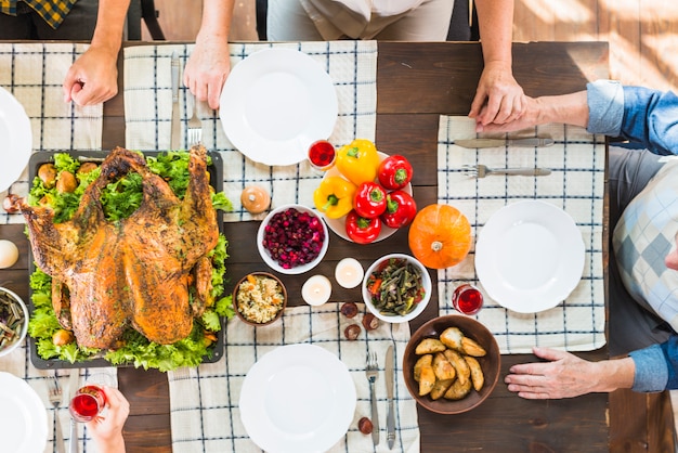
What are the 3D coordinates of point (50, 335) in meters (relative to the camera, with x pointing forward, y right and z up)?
(1.43, -0.74, -0.28)

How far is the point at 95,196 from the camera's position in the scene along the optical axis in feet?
4.32

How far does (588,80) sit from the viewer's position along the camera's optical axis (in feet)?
5.14

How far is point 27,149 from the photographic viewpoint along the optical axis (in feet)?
4.85

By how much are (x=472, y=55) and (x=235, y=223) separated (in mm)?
809

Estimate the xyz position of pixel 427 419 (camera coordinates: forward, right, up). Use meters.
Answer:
(1.56, 0.25, -0.54)

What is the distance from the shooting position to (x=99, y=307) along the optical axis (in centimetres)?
127

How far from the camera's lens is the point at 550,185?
1.57m

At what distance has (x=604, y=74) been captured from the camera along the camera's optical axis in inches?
61.9

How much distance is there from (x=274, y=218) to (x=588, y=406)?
1030mm

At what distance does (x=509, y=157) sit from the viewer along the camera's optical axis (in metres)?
1.57

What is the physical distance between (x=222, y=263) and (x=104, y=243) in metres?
0.30

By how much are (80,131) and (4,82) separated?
243mm

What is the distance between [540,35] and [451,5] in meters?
0.78

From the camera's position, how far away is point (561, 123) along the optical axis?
1542 millimetres

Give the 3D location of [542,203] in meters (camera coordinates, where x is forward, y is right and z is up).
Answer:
(1.52, 0.55, 0.06)

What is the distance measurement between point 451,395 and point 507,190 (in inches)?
22.9

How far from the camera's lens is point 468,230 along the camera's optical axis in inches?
55.7
